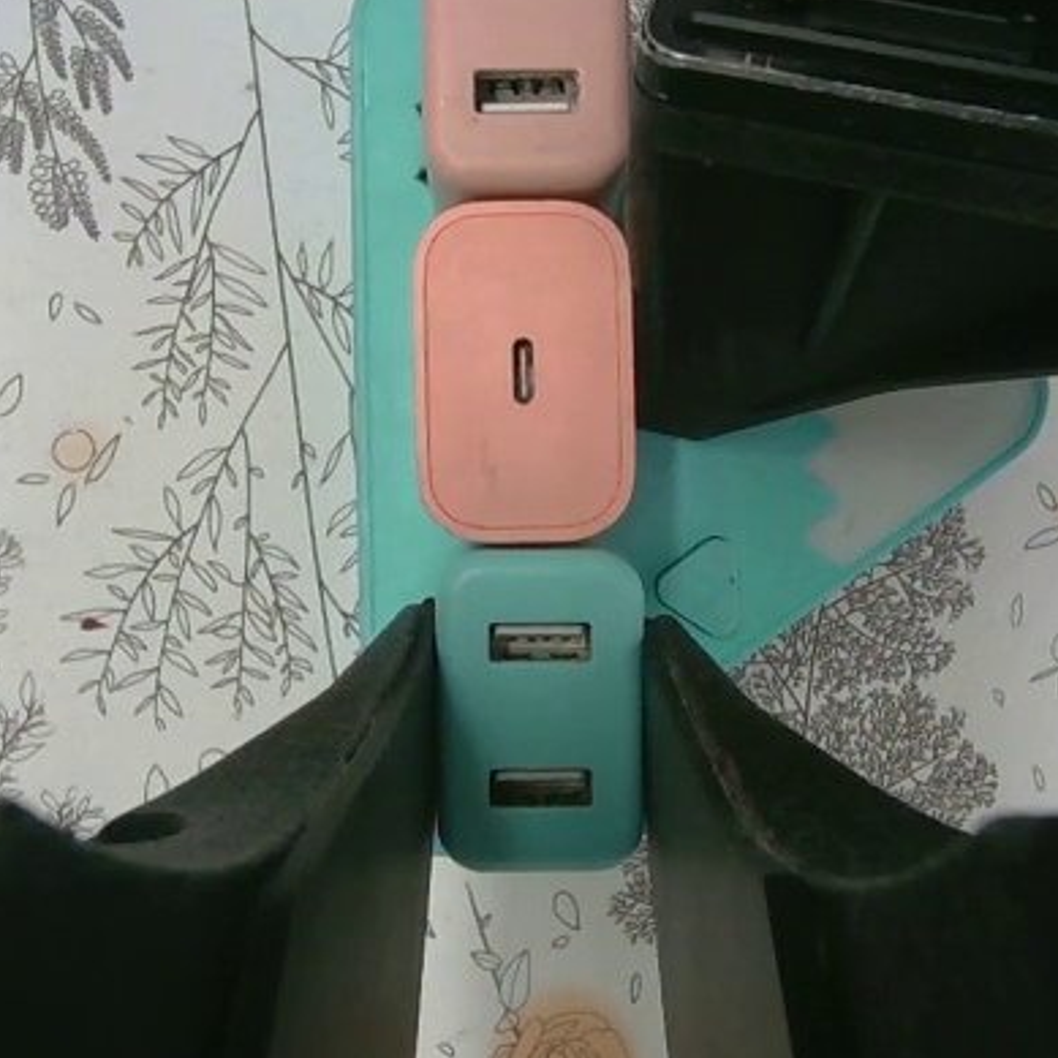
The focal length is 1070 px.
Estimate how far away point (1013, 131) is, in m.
0.090
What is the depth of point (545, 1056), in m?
0.212
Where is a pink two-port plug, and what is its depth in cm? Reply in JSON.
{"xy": [526, 20], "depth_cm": 12.9}
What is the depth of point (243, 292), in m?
0.198
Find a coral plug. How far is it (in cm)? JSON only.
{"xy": [526, 368], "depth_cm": 13.3}
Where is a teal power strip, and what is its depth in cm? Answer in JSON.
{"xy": [393, 259], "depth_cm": 17.1}
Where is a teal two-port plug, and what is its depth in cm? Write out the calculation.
Location: (539, 790)
Edges: (539, 550), (539, 868)
Apparent size = 868 − 550 = 318 px
Real size ≈ 3.9 cm
Distance from the camera = focal length × real size / apparent size = 1070 × 3.9 / 318 = 13.1 cm
